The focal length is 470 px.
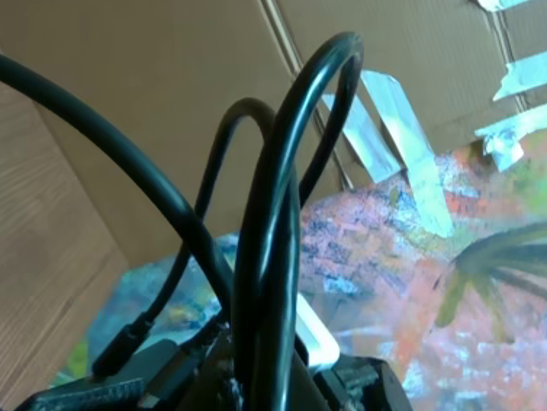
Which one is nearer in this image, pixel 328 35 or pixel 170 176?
pixel 328 35

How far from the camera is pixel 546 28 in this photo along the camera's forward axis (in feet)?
2.32

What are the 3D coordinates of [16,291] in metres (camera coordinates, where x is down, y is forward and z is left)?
(0.114, 0.623, 0.343)

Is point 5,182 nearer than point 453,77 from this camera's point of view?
Yes

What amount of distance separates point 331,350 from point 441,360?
0.85 meters

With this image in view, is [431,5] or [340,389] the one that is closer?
[340,389]

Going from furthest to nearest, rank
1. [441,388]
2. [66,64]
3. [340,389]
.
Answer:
[441,388], [66,64], [340,389]

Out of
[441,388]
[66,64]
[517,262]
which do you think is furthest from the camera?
[441,388]

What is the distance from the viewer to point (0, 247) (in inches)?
24.54

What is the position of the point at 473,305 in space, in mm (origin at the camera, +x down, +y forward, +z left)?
(191, 917, -382)

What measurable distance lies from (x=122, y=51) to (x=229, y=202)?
315 mm

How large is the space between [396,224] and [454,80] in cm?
26.7

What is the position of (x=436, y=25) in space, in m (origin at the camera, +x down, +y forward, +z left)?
(-0.278, 0.721, -0.250)

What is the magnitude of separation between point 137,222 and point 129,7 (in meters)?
0.38

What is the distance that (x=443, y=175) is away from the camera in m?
0.82

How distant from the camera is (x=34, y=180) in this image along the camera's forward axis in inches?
28.86

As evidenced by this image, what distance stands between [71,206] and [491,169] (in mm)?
722

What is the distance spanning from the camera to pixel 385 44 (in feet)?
2.42

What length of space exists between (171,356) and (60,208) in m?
0.62

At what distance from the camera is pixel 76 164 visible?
0.84 metres

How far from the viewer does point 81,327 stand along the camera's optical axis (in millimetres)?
724

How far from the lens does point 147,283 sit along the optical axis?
3.061 feet

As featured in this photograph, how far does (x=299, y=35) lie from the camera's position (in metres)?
0.74
